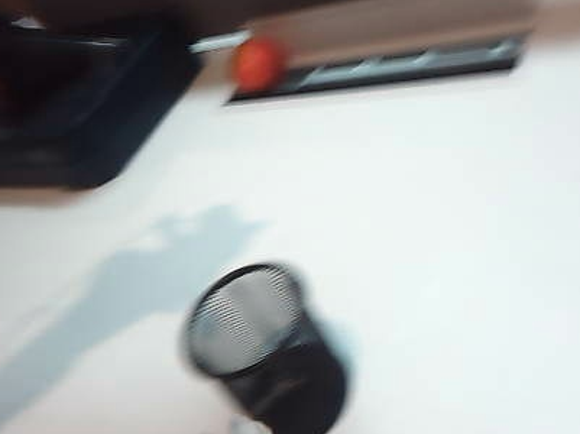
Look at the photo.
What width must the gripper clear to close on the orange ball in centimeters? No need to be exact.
7 cm.
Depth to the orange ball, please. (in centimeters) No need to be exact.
82 cm.
